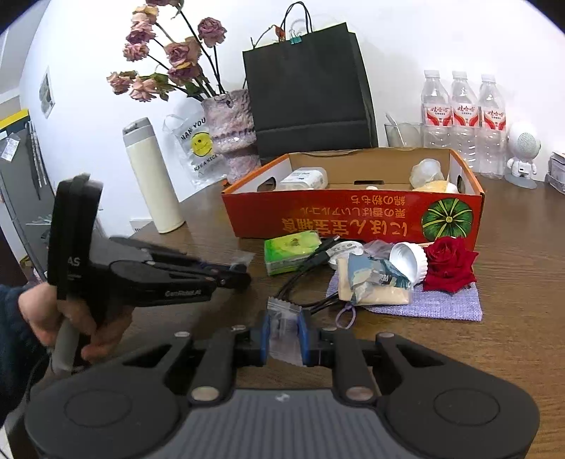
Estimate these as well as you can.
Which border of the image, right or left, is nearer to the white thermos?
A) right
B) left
B)

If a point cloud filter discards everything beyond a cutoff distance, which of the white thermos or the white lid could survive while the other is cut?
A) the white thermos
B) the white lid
B)

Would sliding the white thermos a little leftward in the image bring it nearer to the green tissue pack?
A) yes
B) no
B)

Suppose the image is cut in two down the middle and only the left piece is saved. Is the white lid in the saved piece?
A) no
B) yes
A)

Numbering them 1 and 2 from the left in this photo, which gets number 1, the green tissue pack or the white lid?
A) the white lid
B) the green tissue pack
B)

